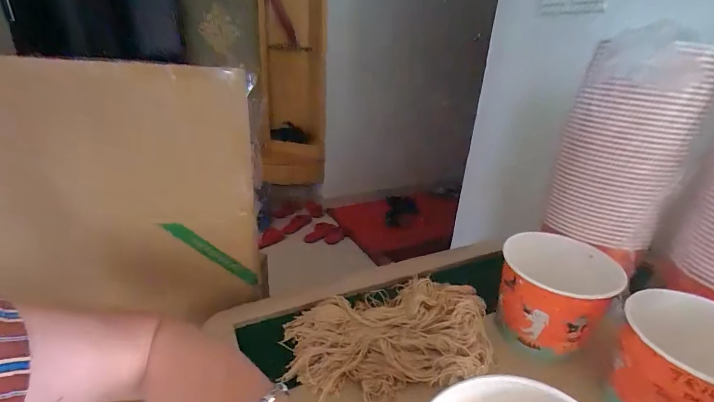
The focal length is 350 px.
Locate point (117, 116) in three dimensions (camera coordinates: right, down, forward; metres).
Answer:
(-0.335, -0.119, 0.496)

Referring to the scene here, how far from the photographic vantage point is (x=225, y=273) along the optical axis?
66.5 centimetres

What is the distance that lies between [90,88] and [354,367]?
0.51 meters

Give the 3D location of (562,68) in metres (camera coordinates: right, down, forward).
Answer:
(0.563, -0.364, 0.969)

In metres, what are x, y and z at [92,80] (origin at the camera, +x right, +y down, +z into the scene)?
(-0.346, -0.157, 0.464)

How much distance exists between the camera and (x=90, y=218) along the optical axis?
583 mm

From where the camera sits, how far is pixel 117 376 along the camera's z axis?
29.4 cm

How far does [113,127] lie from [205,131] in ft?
0.41

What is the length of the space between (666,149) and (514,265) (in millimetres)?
261

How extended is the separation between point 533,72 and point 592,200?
58.1 cm

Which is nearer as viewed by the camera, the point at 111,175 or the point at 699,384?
the point at 699,384

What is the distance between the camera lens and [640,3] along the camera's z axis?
2.669ft

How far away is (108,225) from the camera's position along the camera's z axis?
593 millimetres

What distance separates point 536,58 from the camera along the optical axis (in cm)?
97.0

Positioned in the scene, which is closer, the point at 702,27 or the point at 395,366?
the point at 395,366

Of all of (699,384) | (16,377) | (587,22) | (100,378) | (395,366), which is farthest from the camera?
(587,22)

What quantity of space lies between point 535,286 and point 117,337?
0.47 meters

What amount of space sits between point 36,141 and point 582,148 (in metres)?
0.82

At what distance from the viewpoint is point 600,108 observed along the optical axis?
0.51 metres

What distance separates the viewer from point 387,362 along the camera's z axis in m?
0.47

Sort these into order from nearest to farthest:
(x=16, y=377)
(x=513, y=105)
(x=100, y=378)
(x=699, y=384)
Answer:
(x=16, y=377)
(x=100, y=378)
(x=699, y=384)
(x=513, y=105)

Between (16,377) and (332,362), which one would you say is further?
(332,362)

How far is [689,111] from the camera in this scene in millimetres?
467
